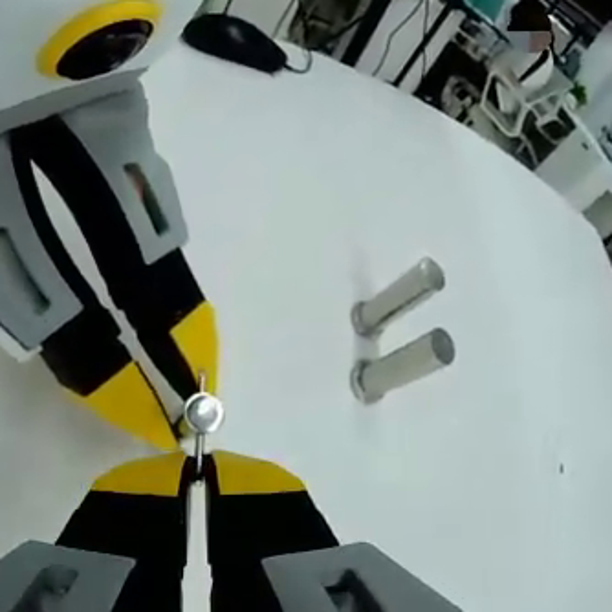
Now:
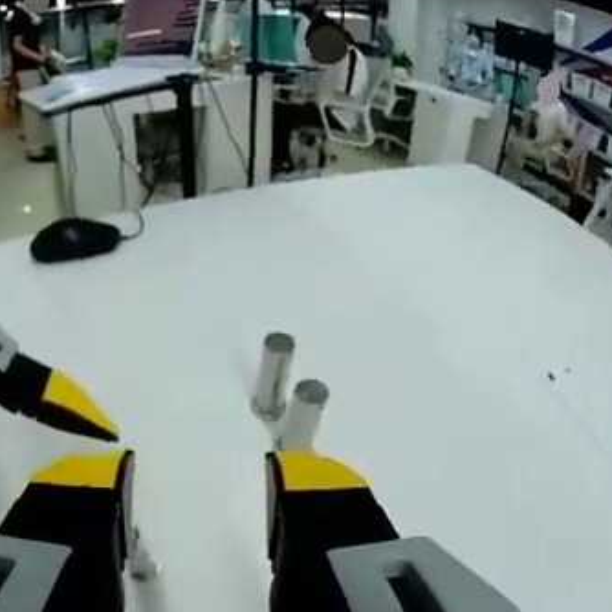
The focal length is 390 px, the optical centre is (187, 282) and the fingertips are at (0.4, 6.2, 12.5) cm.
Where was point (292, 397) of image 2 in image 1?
[415, 337]
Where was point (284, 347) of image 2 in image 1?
[433, 280]
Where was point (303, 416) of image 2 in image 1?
[415, 364]
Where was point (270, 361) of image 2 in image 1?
[408, 285]
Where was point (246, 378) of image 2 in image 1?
[362, 284]
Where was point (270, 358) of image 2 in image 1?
[410, 281]
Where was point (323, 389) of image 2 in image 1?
[451, 348]
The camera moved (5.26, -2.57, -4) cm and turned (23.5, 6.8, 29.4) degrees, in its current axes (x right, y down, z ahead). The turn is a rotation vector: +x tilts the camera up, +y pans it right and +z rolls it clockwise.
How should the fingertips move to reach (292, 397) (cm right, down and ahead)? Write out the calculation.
Same point in image 1: (415, 337)
Lens distortion: too large to triangulate
Depth ≈ 20.2 cm
Right of the camera ≈ 5.7 cm
Down from the camera ≈ 6.3 cm
From the fingertips = (right, down, depth) - fingertips = (5.7, 6.3, 20.2) - (0.4, 6.2, 12.5) = (5.3, 0.1, 7.7) cm
Between the fingers? no
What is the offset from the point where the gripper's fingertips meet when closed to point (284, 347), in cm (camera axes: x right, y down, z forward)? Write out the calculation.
Same point in image 1: (433, 280)
Lens distortion: too large to triangulate
Depth ≈ 22.3 cm
Right of the camera ≈ 5.7 cm
Down from the camera ≈ 3.8 cm
From the fingertips = (right, down, depth) - fingertips = (5.7, 3.8, 22.3) - (0.4, 6.2, 12.5) = (5.3, -2.4, 9.8) cm
Between the fingers? no
